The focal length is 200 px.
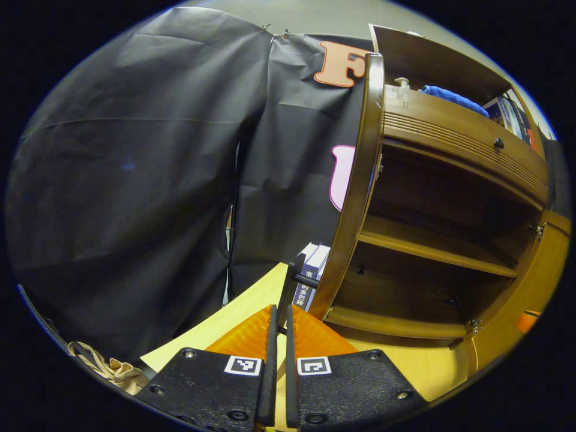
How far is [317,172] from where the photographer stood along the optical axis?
701mm

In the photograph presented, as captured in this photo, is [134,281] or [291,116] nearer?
[134,281]

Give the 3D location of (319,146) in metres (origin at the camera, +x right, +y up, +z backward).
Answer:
(0.118, 0.298, -0.672)

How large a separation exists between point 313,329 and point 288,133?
0.687 m

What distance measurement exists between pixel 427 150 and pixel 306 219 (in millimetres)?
542

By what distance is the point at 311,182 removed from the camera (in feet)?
2.332

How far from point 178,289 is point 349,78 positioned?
3.777ft

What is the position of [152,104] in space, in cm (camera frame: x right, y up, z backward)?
(-32.5, 30.5, -29.6)

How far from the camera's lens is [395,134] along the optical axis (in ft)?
0.927

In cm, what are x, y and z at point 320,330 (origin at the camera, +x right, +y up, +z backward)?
(2.0, -8.1, -9.9)

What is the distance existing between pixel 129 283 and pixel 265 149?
2.140 ft

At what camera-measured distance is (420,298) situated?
1.702 ft

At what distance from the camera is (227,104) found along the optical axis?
0.464m

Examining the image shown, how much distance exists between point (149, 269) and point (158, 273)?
0.041 meters

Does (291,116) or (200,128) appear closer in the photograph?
(200,128)

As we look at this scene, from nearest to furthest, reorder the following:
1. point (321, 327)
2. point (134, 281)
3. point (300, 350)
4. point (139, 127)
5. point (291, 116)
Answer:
point (300, 350), point (321, 327), point (139, 127), point (134, 281), point (291, 116)

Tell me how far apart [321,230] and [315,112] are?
0.527 m

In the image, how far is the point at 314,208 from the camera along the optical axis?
0.737 meters

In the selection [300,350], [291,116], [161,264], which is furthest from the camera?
[291,116]

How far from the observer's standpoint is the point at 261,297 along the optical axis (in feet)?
2.030

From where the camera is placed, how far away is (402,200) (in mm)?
586

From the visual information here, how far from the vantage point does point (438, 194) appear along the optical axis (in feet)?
1.690

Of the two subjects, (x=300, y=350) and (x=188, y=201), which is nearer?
(x=300, y=350)
